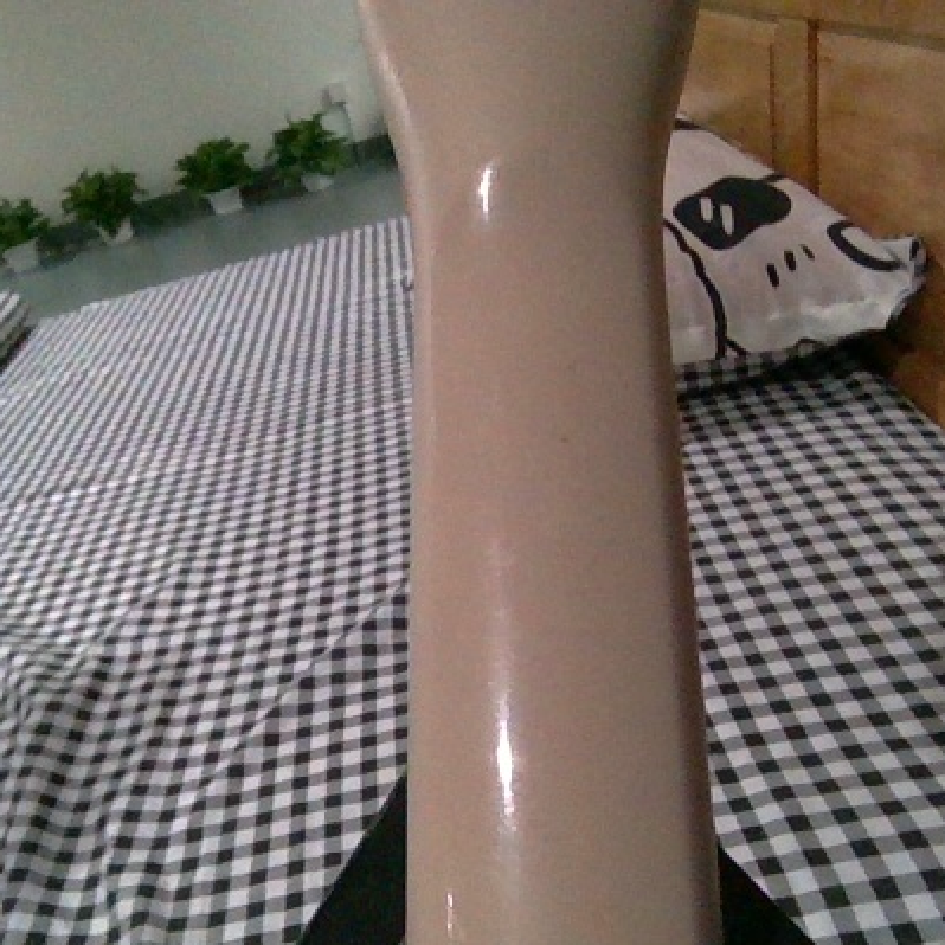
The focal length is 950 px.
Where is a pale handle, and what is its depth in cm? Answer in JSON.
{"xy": [562, 894], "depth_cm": 6.9}
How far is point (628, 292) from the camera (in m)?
0.089
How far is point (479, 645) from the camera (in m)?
0.079
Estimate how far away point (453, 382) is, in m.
0.089
